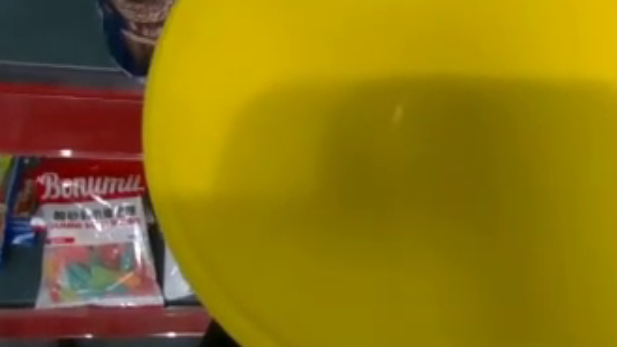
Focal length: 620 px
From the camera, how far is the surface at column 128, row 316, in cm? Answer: Estimated at 70.7 cm.
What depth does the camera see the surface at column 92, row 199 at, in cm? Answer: 71.0 cm or so.
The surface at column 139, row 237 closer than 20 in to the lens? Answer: No.
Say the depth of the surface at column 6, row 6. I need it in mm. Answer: 347 mm or so.
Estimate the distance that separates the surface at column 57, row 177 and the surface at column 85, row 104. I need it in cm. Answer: About 42.2 cm apart.
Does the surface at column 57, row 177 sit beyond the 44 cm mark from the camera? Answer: Yes.
